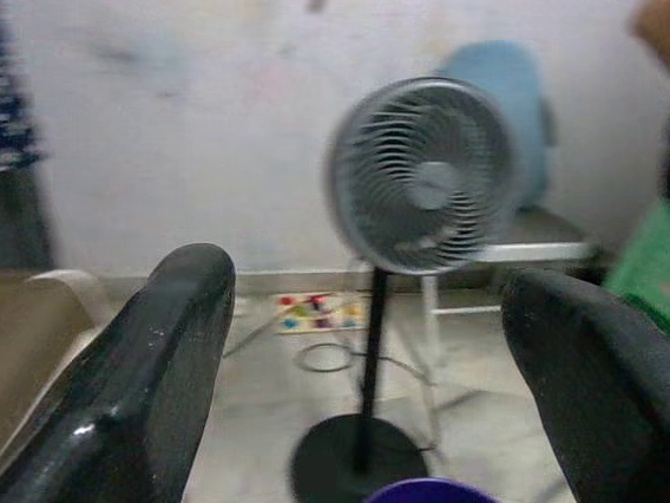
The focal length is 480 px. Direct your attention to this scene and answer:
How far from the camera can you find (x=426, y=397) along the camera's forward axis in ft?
3.809

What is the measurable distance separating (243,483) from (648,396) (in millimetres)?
998

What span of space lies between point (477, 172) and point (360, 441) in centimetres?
56.5

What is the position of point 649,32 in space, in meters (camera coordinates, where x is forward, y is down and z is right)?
(0.838, -0.387, 0.555)

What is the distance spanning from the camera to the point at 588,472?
0.236 ft

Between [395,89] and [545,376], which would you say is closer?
[545,376]

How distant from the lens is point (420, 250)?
63.6cm

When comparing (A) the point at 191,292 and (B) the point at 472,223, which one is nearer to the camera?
(A) the point at 191,292

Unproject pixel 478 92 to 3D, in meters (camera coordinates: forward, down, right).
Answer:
(0.588, -0.195, 0.176)

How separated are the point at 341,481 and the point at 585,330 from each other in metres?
0.962

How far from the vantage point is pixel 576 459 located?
7.5 cm

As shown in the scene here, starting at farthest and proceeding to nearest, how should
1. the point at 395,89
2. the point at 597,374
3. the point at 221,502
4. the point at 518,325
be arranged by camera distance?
the point at 221,502
the point at 395,89
the point at 518,325
the point at 597,374

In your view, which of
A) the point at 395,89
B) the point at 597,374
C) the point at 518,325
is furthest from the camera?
the point at 395,89

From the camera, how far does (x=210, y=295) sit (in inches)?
3.21

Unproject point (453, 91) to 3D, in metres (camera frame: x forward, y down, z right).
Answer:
(0.583, -0.195, 0.144)

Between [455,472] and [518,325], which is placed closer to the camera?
[518,325]

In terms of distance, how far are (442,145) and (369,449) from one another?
0.611m

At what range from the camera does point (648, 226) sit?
990 millimetres

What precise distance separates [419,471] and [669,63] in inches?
34.71

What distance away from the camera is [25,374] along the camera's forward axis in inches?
10.22

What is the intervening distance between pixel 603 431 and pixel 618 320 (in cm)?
1.6

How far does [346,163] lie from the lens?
57.9cm

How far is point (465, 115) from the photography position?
592mm
